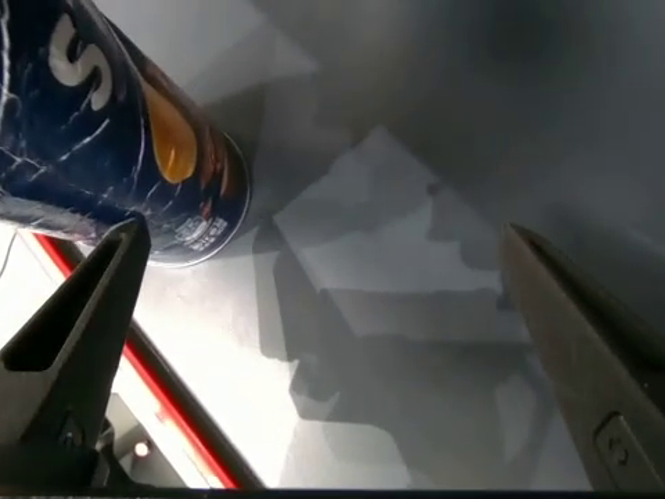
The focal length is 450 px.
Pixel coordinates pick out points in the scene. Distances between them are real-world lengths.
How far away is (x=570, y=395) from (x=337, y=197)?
12.3cm

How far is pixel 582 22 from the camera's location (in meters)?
0.204

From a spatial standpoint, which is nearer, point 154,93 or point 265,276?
point 154,93

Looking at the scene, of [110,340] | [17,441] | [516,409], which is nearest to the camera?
[17,441]

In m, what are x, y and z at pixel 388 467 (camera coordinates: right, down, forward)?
(0.021, 0.084, 0.176)

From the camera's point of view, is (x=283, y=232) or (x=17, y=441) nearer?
(x=17, y=441)

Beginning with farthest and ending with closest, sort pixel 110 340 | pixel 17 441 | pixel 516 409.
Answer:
pixel 516 409, pixel 110 340, pixel 17 441

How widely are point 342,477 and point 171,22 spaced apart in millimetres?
221

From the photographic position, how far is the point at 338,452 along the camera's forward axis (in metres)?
0.179

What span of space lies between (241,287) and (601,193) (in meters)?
0.153

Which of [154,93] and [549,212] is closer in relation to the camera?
[154,93]

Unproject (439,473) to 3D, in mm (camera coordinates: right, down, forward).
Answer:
(40, 85, 175)

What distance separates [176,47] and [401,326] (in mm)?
168

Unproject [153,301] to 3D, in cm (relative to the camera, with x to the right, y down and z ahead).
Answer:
(-8.1, 2.3, 19.6)

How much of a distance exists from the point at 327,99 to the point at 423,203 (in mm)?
64

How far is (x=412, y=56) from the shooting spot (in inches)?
8.13

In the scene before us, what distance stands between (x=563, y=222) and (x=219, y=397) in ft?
0.519

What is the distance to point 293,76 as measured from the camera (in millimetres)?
208

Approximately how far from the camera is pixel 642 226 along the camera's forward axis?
18.9cm

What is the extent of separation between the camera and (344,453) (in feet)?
0.586

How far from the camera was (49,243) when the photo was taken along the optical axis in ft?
0.662

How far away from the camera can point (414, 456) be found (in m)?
0.176

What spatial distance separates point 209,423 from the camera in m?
0.184
